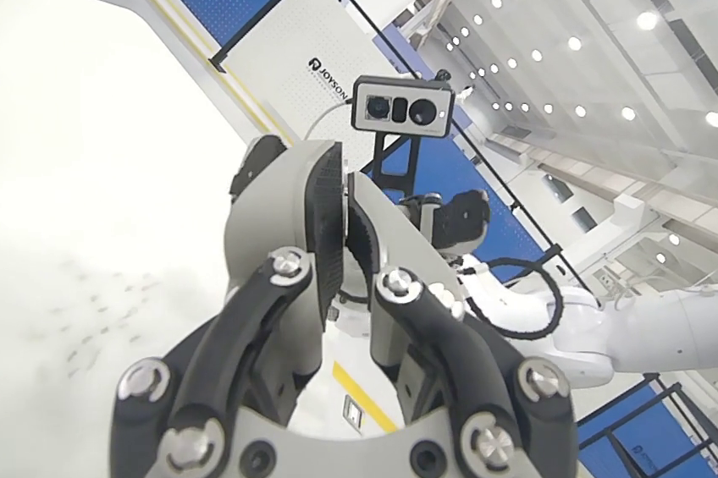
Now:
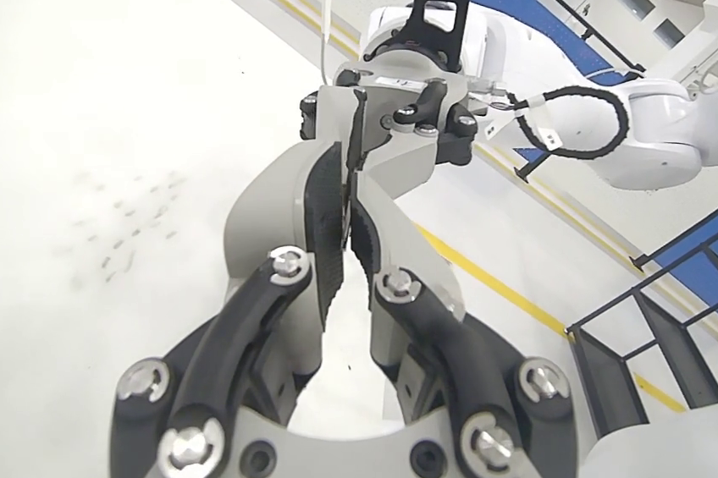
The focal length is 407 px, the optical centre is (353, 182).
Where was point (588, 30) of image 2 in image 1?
[515, 203]
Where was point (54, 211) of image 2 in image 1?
[37, 294]
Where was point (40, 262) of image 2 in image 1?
[13, 345]
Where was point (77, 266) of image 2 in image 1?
[46, 356]
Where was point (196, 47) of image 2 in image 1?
[189, 157]
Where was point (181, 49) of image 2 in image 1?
[177, 156]
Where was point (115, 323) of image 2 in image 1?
[68, 423]
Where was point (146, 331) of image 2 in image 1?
[95, 437]
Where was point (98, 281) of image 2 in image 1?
[61, 375]
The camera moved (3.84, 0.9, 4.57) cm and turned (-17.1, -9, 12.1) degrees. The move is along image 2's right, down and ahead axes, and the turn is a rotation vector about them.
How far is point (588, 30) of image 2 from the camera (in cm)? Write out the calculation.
Same point in image 1: (515, 203)
Lens distortion: small
With the camera's turn undone = (515, 203) rotated by (17.1, 9, -12.1) degrees = (591, 30)
Shift in x = 591 − 588 = 3 px, too small to triangulate
Estimated depth ≈ 299.3 cm
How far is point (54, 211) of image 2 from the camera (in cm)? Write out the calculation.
Same point in image 1: (37, 294)
Lens distortion: too large to triangulate
Estimated depth ≈ 24.4 cm
